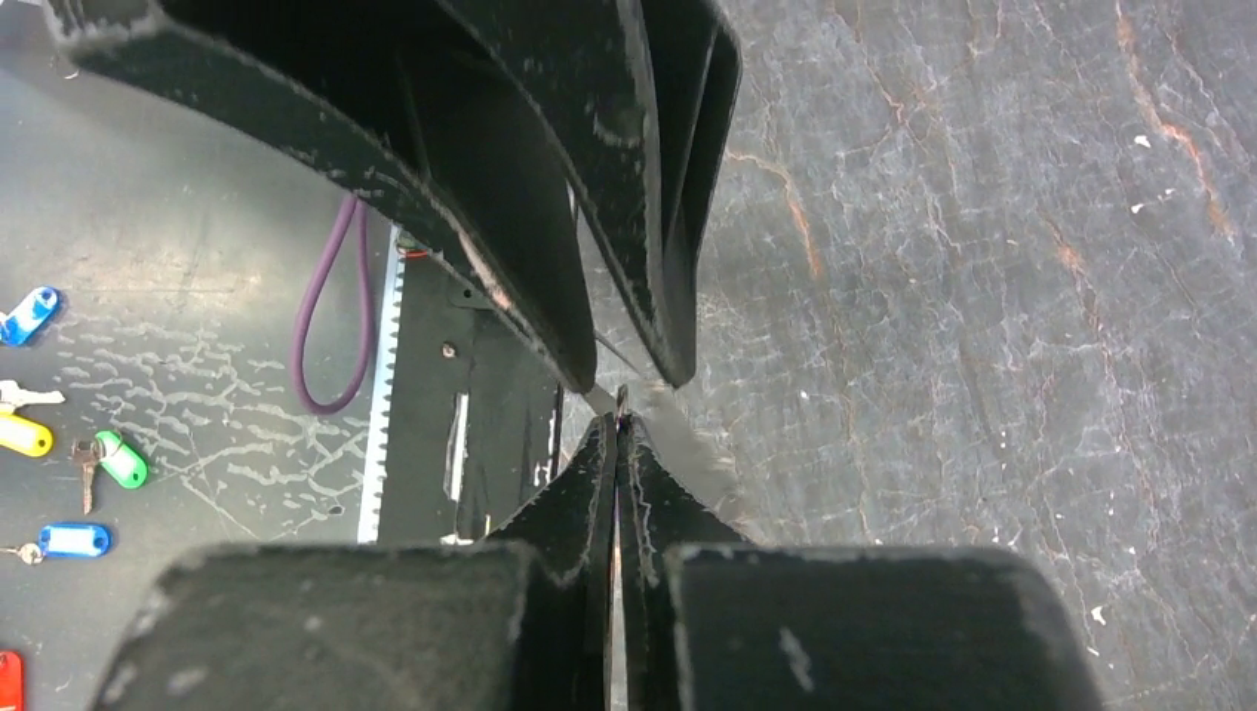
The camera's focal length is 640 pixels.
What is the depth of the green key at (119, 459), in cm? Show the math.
Physical size ≈ 4.9 cm
Endpoints: (95, 434), (142, 484)
Apparent size = √((142 − 95)² + (484 − 434)²) = 69 px
Distance from the camera = focal length × physical size / apparent size = 640 × 4.9 / 69 = 45.4 cm
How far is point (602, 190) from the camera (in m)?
0.11
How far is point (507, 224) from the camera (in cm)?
13.5
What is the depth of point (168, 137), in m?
0.47
